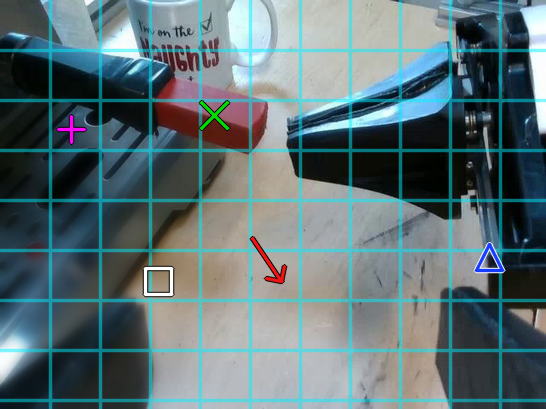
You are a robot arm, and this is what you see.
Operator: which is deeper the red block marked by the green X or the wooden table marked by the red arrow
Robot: The wooden table.
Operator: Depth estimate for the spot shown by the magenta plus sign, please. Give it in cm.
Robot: Approx. 35.9cm.
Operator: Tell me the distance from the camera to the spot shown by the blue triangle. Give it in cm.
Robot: Approx. 14.7cm.
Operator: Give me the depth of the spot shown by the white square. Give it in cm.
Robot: Approx. 34.6cm.
